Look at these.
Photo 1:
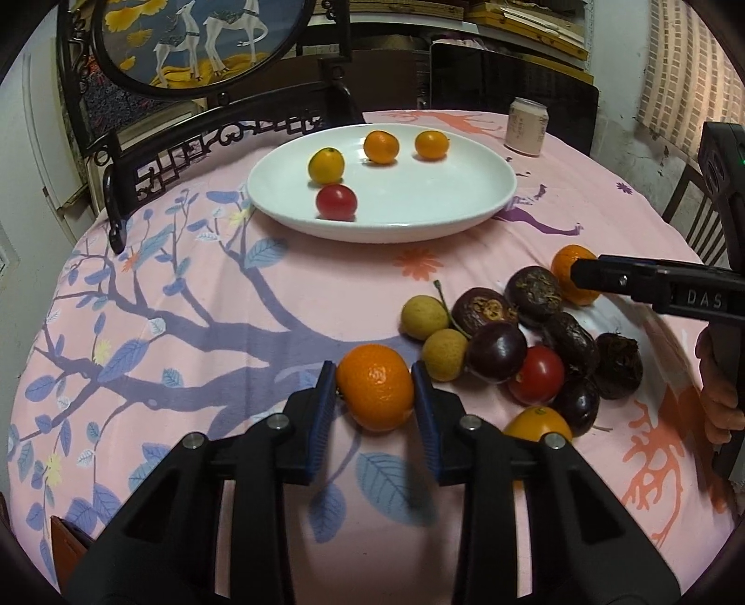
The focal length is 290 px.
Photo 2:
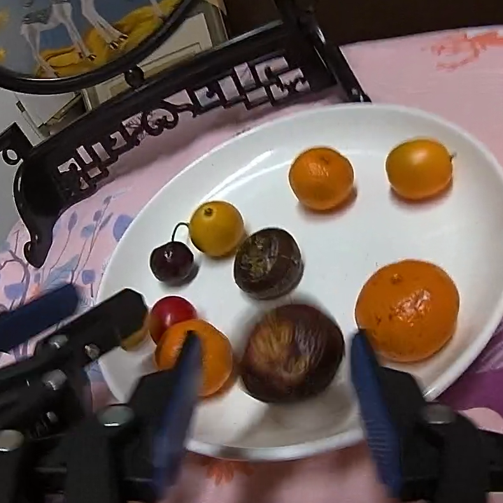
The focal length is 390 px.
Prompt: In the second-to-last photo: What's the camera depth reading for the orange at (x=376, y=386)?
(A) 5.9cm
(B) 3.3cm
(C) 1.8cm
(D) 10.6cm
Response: (D)

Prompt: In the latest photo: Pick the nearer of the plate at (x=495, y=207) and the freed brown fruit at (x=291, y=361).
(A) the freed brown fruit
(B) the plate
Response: (A)

